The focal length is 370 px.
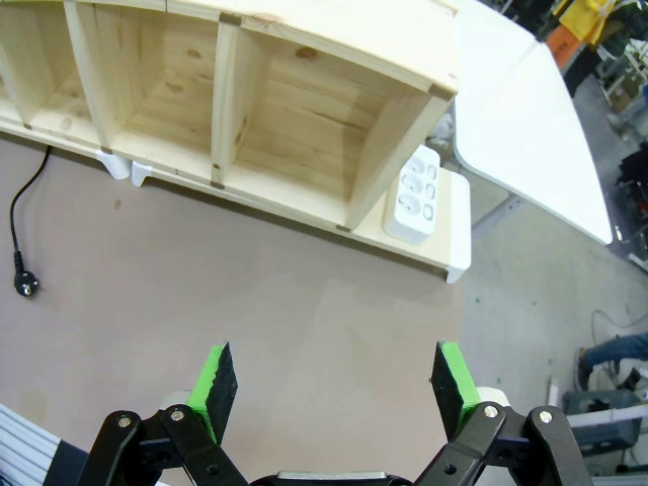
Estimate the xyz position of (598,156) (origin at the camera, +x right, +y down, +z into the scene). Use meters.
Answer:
(2.766, -0.954, 2.861)

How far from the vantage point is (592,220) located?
0.862 meters

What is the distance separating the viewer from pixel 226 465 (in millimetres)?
74

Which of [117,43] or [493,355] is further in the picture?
[493,355]

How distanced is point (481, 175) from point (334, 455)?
666 mm

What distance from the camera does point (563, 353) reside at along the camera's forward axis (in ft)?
5.742

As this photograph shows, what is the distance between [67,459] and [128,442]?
522 mm

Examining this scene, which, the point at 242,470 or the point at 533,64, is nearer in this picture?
the point at 242,470

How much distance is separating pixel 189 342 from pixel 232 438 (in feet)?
0.460

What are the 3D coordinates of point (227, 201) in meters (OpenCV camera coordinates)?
(-0.152, -0.077, 0.555)

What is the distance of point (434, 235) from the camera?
1.893ft

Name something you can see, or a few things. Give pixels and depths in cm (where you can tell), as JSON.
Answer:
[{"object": "cable", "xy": [13, 214]}, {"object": "white side table", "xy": [525, 122], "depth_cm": 94.8}]

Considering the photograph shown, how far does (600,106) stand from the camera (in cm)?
355.1

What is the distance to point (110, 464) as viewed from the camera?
6.8 centimetres

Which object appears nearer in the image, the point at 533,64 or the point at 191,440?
the point at 191,440

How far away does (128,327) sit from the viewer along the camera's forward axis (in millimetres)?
440

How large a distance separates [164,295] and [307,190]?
9.89 inches

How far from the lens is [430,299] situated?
0.586 metres
